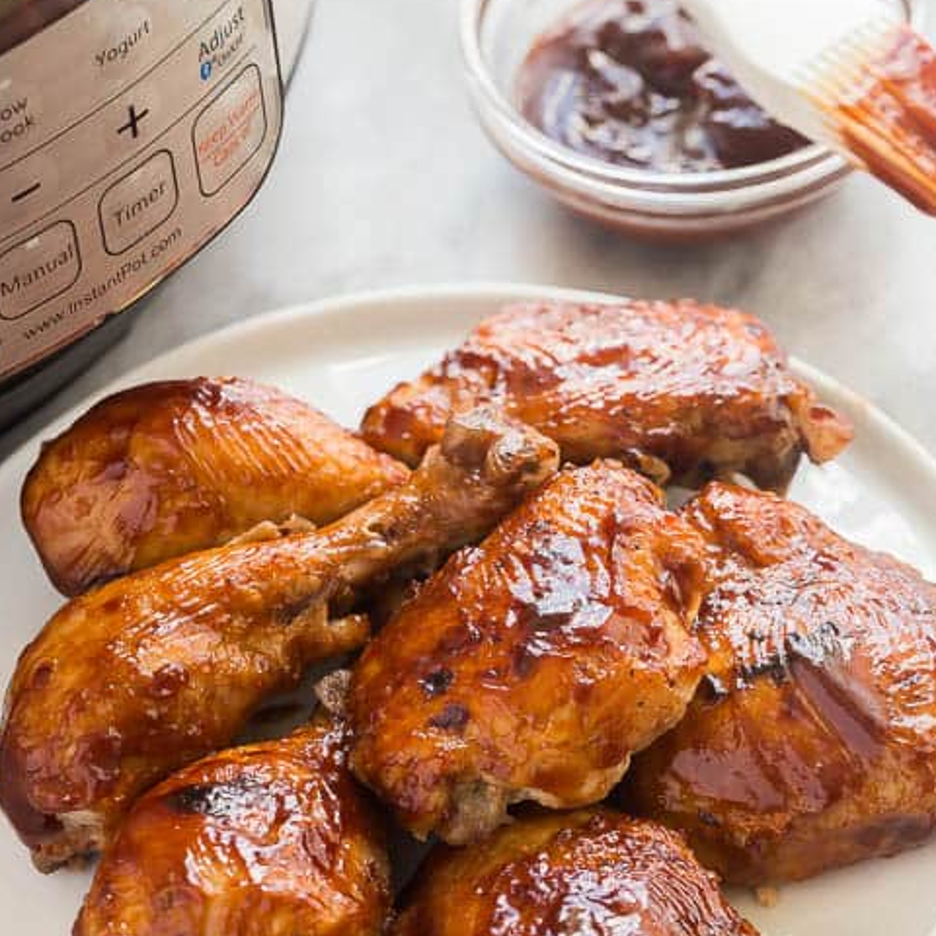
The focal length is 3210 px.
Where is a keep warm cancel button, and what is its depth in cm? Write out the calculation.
Position in the image: (229, 129)
Endpoints: (203, 194), (256, 67)
Span in the image = sqrt((256 - 203)^2 + (194 - 67)^2) = 138 px
Actual span ≈ 2.8 cm
Distance from the camera = focal length * actual span / span in the image = 3210 * 2.8 / 138 = 65.1 cm
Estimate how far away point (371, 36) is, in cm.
84.0
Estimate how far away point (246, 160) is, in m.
0.666
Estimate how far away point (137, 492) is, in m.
0.666
